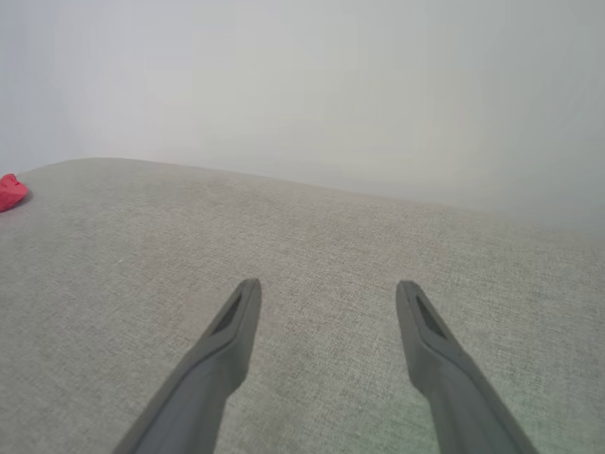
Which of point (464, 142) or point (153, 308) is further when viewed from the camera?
point (464, 142)

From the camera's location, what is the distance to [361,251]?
22.8 cm

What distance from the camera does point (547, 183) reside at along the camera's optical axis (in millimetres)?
368

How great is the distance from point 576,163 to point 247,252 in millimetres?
359

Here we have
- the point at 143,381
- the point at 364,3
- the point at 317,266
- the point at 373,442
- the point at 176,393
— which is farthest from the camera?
the point at 364,3

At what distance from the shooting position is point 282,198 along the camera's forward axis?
1.035ft

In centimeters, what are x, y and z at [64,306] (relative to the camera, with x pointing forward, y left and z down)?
(21.3, 14.5, 4.9)

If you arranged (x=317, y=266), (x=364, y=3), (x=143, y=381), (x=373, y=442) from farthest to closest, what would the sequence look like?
(x=364, y=3) > (x=317, y=266) > (x=143, y=381) > (x=373, y=442)

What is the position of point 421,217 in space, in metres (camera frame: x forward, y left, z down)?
(0.263, -0.093, -0.007)

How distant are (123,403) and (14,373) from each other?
7.1cm

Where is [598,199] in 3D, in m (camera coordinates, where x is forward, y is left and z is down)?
(0.351, -0.326, -0.031)

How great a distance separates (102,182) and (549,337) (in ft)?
1.443

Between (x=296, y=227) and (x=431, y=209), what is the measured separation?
11.0cm

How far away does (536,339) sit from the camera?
15.3cm

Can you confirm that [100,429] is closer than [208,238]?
Yes

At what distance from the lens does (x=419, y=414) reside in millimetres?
132

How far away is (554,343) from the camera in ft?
0.494

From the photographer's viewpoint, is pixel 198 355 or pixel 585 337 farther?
pixel 585 337

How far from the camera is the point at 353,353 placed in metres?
0.159

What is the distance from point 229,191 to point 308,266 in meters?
0.155

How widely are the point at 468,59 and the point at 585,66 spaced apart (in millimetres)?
106

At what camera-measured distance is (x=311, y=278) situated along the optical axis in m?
0.209

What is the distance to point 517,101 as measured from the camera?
342 millimetres
